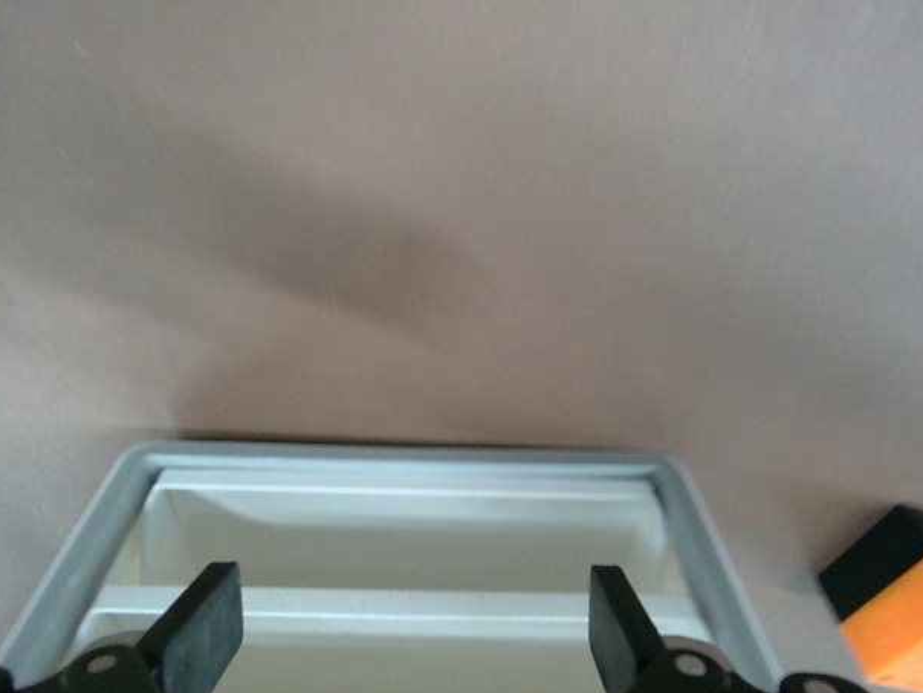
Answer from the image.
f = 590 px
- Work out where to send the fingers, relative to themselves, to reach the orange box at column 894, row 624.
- Right by 9.7 in; down by 3.4 in; forward by 5.7 in
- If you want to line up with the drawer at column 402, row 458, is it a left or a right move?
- Left
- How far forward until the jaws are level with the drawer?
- 5.4 in
